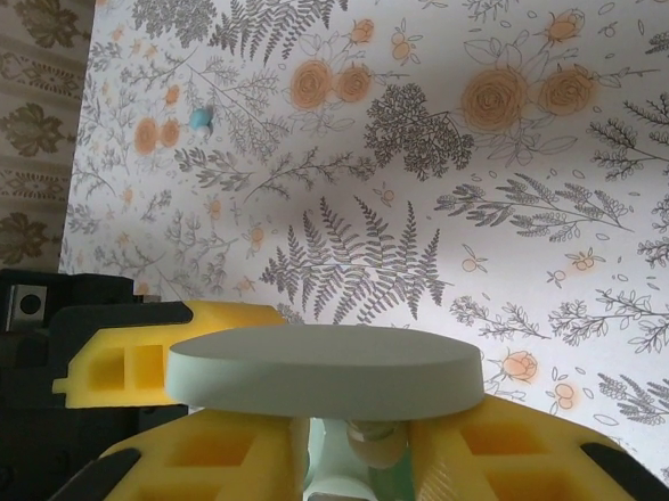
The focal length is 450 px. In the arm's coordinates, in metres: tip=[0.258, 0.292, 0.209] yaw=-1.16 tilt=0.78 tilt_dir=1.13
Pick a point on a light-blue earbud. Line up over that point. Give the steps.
Light-blue earbud: at (201, 117)
Where the gripper would land: (538, 320)
Gap right in the image: about -0.276 m
Gap up in the image: about 0.175 m
Image right, in the arm's axes = (cos(yaw), sin(yaw)) = (cos(-1.16), sin(-1.16)) = (0.399, -0.917)
Image up, in the arm's axes = (-sin(yaw), cos(yaw)) = (0.917, 0.399)
Move = gap right * image right + gap up * image up = -0.276 * (0.399, -0.917) + 0.175 * (0.917, 0.399) = (0.050, 0.323) m
New position = tip + move = (0.258, 0.292) + (0.050, 0.323) = (0.308, 0.615) m
Length of the move = sqrt(0.050^2 + 0.323^2) = 0.327 m
Already lined up (within 0.02 m)? 0.327 >= 0.02, so no
